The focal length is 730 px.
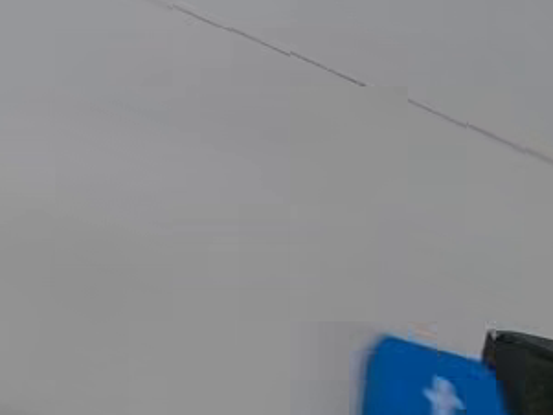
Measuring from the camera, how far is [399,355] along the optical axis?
0.15m

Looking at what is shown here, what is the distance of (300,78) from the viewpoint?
0.23 metres

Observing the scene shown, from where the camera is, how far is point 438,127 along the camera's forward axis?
23.2 centimetres

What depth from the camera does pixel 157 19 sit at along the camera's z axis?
0.783ft

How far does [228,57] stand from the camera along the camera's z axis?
0.23 meters

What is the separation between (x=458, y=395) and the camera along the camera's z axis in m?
0.15

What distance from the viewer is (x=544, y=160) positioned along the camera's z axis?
233 millimetres
